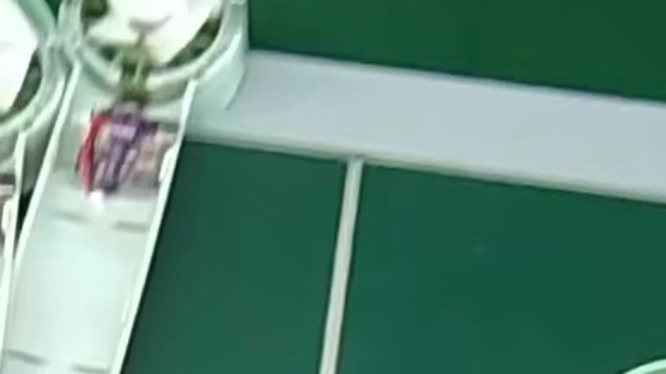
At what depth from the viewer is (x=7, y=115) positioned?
354 millimetres

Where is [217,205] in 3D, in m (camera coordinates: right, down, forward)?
(-0.041, 0.007, 0.393)

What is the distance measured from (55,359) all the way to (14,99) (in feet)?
0.280

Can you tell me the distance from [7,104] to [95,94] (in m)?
0.031

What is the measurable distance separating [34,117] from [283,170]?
0.303ft

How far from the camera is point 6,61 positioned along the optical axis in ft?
1.157

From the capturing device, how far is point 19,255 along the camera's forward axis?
1.115 ft

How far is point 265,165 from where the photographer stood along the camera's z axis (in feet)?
1.314

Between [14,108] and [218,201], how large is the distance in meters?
0.080

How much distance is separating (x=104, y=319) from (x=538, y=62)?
7.990 feet

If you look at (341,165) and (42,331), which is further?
(341,165)

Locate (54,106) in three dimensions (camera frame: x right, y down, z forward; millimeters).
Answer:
(-92, -27, 360)

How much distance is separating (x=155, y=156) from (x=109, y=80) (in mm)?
37

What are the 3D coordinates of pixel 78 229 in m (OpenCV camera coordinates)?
(-0.083, 0.014, 0.352)

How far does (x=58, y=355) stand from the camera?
337 mm

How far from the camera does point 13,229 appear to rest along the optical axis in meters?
0.333

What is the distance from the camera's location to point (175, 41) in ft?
1.193

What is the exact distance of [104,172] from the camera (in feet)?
1.166

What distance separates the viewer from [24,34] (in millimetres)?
357
